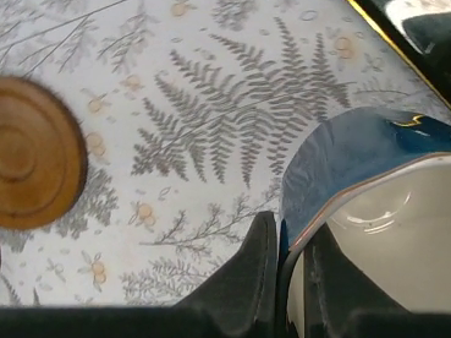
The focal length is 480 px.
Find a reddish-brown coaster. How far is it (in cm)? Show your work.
Position in the image: (11, 152)
Opposite edges: (11, 77), (11, 227)
Span in pixels = 227 - 77 = 150 px
Actual span: about 10.6 cm
Depth = focal length * actual span / span in pixels = 480 * 10.6 / 150 = 33.9 cm
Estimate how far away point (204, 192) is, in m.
0.329
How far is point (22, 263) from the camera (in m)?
0.360
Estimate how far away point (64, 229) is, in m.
0.349
